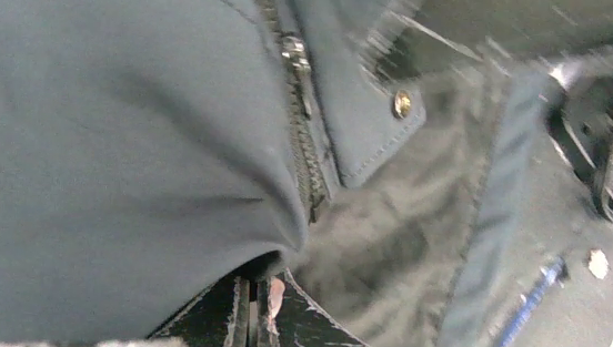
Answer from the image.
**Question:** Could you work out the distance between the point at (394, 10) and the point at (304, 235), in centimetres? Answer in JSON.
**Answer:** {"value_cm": 8.7}

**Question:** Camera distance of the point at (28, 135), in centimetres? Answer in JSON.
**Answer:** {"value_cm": 12.8}

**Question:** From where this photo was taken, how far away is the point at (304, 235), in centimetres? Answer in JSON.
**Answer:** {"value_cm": 16.7}

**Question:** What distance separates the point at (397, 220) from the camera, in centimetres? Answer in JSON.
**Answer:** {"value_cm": 18.8}

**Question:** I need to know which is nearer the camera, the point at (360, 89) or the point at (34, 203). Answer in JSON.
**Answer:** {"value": "point at (34, 203)"}

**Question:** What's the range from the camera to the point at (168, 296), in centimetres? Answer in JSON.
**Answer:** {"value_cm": 13.2}

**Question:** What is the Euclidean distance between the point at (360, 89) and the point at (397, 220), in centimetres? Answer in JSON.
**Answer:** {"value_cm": 5.2}

